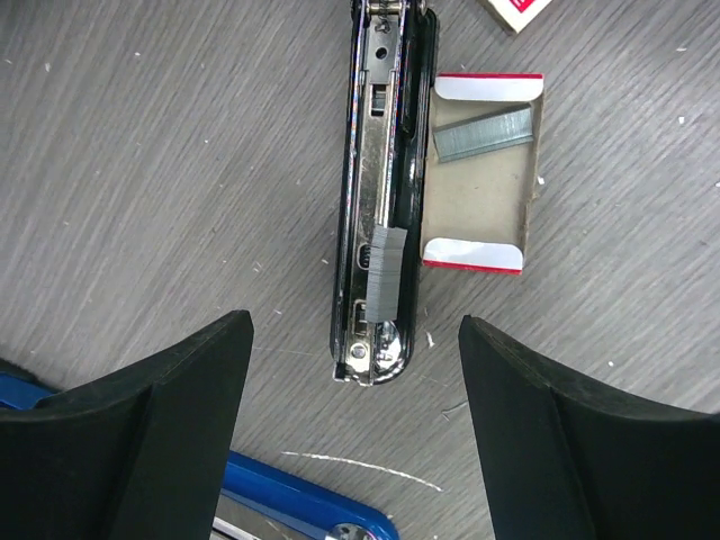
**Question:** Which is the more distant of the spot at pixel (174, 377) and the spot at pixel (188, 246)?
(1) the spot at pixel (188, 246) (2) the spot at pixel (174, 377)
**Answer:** 1

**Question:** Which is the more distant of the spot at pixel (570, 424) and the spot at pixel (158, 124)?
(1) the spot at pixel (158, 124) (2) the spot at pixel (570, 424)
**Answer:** 1

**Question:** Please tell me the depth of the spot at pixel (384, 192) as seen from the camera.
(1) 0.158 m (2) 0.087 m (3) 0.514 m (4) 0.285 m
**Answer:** 1

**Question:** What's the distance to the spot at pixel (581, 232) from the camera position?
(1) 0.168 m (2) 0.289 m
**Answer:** 1

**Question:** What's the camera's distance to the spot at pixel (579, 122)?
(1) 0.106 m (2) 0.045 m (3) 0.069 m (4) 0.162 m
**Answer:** 4

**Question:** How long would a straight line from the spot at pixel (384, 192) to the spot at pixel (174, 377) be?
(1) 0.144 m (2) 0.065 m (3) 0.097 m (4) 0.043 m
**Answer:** 3

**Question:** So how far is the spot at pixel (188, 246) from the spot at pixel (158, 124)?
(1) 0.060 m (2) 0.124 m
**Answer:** 1

